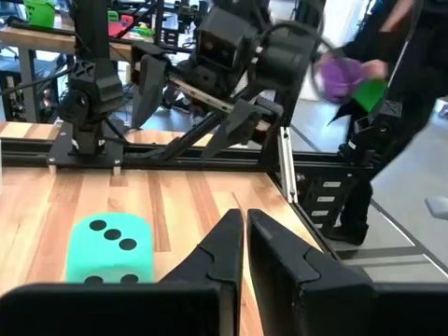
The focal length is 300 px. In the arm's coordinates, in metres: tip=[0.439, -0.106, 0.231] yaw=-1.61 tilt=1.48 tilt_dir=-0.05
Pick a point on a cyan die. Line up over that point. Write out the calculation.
Cyan die: pixel (109, 256)
Spot straight below the gripper: below the picture
Gap right in the picture ≈ -0.095 m
Gap up in the picture ≈ 0.133 m
Picture right, in the arm's axes = (cos(yaw), sin(yaw)) = (cos(-1.61), sin(-1.61)) = (-0.039, -0.999)
Picture up, in the arm's axes = (-sin(yaw), cos(yaw)) = (0.999, -0.039)
Move = gap right × picture right + gap up × picture up = -0.095 × (-0.039, -0.999) + 0.133 × (0.999, -0.039) = (0.137, 0.090) m
Target = tip + move = (0.439, -0.106) + (0.137, 0.090) = (0.576, -0.016) m
Length of the move = √(0.137² + 0.090²) = 0.164 m
Lined up to begin with (within 0.02 m)? 0.164 ≥ 0.02, so no
